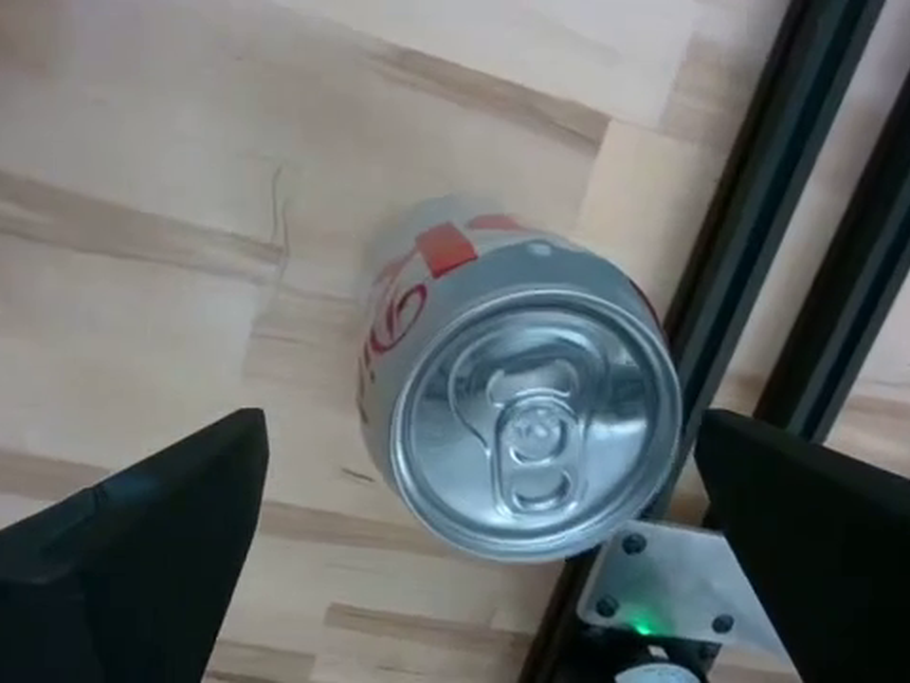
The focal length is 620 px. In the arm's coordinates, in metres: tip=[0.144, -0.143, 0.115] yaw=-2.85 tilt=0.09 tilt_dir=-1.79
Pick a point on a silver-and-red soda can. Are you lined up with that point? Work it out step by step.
Silver-and-red soda can: pixel (520, 410)
Where the gripper would land: (497, 429)
Offset right in the picture ≈ 0.005 m
Offset up in the picture ≈ 0.003 m
Picture right, in the arm's axes = (cos(yaw), sin(yaw)) = (cos(-2.85), sin(-2.85)) = (-0.958, -0.287)
Picture up, in the arm's axes = (-sin(yaw), cos(yaw)) = (0.287, -0.958)
Move = offset right · picture right + offset up · picture up = 0.005 · (-0.958, -0.287) + 0.003 · (0.287, -0.958) = (-0.004, -0.004) m
Target = tip + move = (0.144, -0.143) + (-0.004, -0.004) = (0.140, -0.147) m
Length of the move = √((-0.004)² + (-0.004)²) = 0.006 m
Lined up (within 0.02 m)? 0.006 < 0.02, so yes
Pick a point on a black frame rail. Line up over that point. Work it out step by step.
Black frame rail: pixel (871, 247)
Where the gripper would land: (497, 429)
Offset right in the picture ≈ 0.154 m
Offset up in the picture ≈ 0.017 m
Picture right, in the arm's axes = (cos(yaw), sin(yaw)) = (cos(-2.85), sin(-2.85)) = (-0.958, -0.287)
Picture up, in the arm's axes = (-sin(yaw), cos(yaw)) = (0.287, -0.958)
Move = offset right · picture right + offset up · picture up = 0.154 · (-0.958, -0.287) + 0.017 · (0.287, -0.958) = (-0.143, -0.060) m
Target = tip + move = (0.144, -0.143) + (-0.143, -0.060) = (0.001, -0.203) m
Length of the move = √((-0.143)² + (-0.060)²) = 0.155 m
Already lined up (within 0.02 m)? 0.155 ≥ 0.02, so no
